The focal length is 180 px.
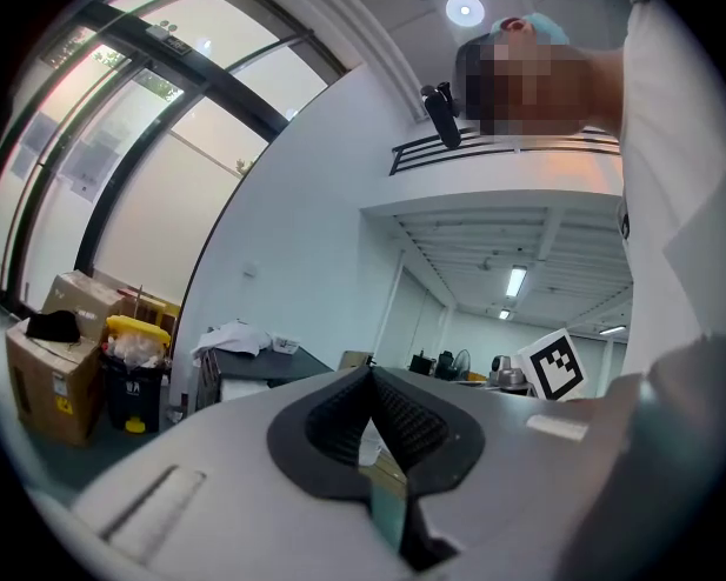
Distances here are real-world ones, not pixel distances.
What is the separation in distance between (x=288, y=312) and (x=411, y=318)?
288.9cm

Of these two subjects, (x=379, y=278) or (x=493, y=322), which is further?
(x=493, y=322)

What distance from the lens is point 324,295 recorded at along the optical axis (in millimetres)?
1823

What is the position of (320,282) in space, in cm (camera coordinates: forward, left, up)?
(176.7, 42.6, 7.6)

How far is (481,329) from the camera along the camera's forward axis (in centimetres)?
454.6

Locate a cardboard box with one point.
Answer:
(50, 375)

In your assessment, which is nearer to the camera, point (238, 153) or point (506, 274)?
point (238, 153)

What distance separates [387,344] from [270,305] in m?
2.333

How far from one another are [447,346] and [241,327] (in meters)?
5.422

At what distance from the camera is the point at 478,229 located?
191.8 centimetres

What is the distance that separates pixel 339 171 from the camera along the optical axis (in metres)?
1.695

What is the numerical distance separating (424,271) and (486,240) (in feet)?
5.020

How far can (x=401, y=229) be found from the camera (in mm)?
2526

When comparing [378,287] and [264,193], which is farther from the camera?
[378,287]

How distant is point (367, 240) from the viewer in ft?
7.202

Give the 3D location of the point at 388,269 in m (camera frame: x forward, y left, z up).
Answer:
(2.654, -0.391, 0.312)

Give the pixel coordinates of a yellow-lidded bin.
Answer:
(135, 352)

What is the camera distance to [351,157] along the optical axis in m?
1.769

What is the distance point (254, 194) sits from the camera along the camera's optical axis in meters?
1.166
